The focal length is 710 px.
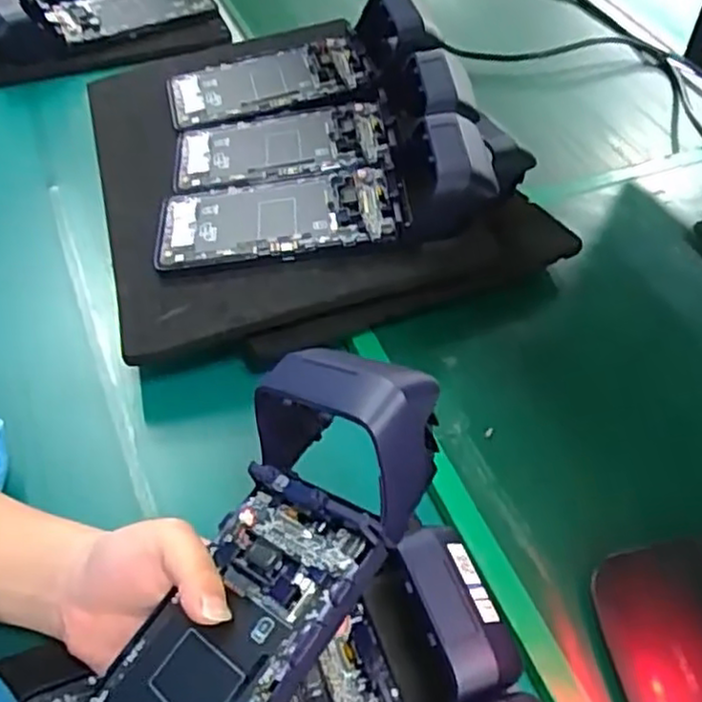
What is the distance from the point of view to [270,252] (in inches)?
18.15

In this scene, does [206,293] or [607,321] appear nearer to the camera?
[206,293]

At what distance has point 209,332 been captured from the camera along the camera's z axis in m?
0.430

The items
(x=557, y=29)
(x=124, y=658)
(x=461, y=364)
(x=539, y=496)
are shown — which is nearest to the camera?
(x=124, y=658)

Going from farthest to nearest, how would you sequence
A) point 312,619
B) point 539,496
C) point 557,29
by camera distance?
point 557,29
point 539,496
point 312,619

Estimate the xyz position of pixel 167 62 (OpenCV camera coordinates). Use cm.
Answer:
(-16.8, -26.3, 64.4)

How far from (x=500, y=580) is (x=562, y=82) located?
1.841 feet

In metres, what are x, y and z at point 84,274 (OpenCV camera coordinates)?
(-0.198, -0.057, 0.521)

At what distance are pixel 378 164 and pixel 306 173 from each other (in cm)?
5.3

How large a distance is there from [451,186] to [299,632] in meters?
0.284

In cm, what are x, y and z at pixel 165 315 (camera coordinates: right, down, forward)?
(-11.6, -2.2, 44.1)

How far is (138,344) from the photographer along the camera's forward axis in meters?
0.426

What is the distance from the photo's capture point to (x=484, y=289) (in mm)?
505

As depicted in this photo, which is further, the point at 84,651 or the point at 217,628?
the point at 84,651

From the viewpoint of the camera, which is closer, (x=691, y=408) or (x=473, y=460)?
(x=473, y=460)

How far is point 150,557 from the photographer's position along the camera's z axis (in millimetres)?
295

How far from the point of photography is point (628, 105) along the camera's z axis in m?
0.751

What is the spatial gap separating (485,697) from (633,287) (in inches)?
13.60

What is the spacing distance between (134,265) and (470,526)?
27.5 cm

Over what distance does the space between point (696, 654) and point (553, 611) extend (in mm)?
67

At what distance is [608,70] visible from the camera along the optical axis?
0.762 meters

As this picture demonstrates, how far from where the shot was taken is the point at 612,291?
537 mm

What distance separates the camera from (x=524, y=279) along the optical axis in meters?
0.512
